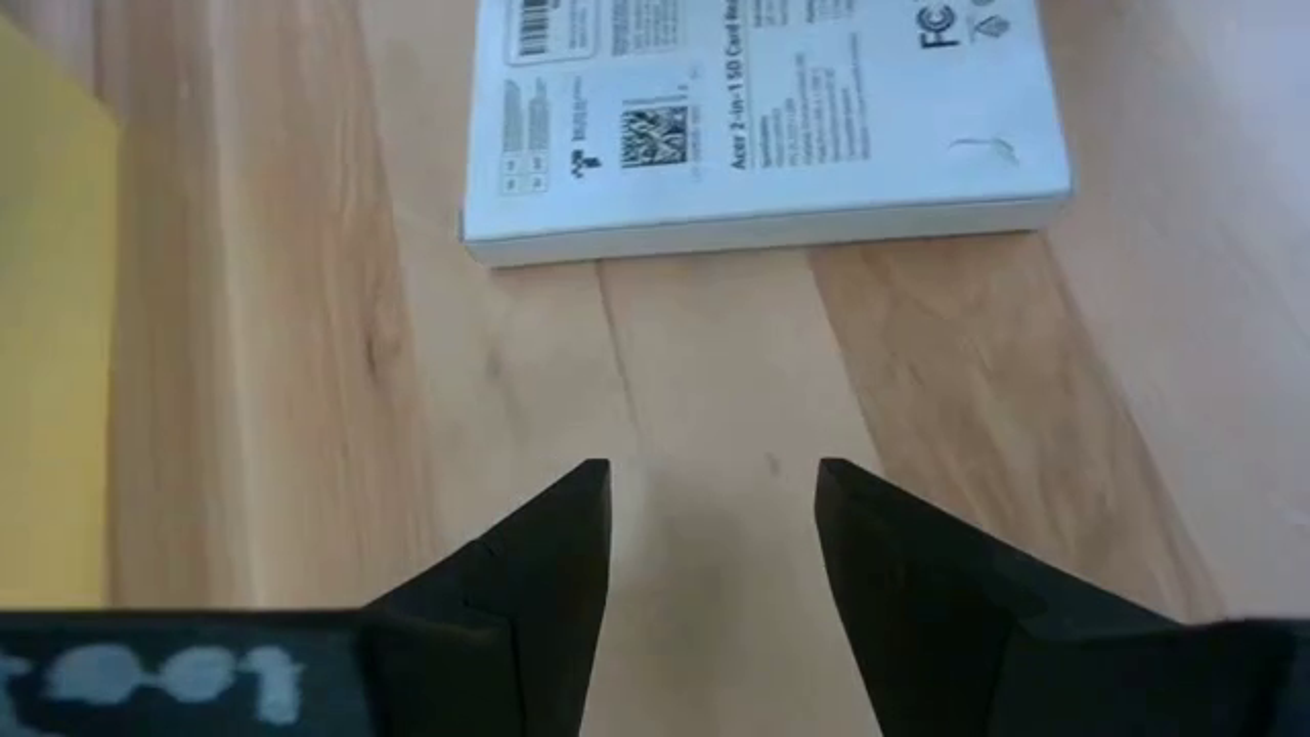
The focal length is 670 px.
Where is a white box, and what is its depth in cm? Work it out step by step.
Position in the image: (699, 123)
Opposite edges: (471, 133), (1061, 133)
Apparent size = 1061 - 471 = 590 px
Real size ≈ 11.6 cm
Depth = focal length * real size / apparent size = 670 * 11.6 / 590 = 13.2 cm
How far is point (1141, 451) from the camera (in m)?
0.121
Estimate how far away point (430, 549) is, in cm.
13.6
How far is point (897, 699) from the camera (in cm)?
8.0
